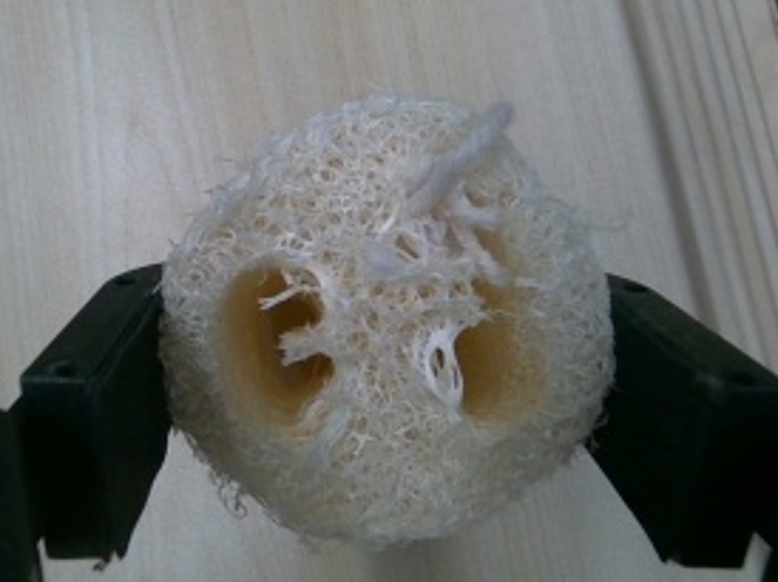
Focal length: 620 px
For the pale loofah sponge at x=387, y=344, is its width over 7.3 centimetres? Reply YES or NO. -> NO.
So how far away from us is the pale loofah sponge at x=387, y=344 in this picture? -> 6.9 centimetres.
